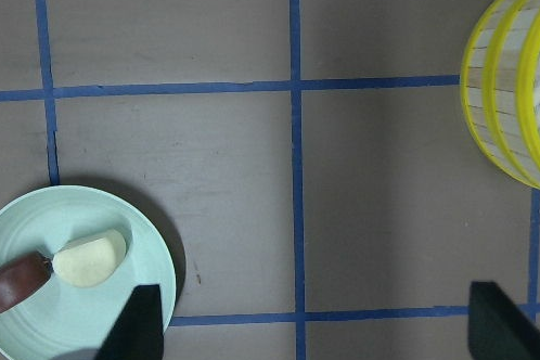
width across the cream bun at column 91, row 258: 1.7 inches
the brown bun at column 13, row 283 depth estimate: 18.4 inches
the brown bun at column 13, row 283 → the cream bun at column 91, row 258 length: 3.0 inches
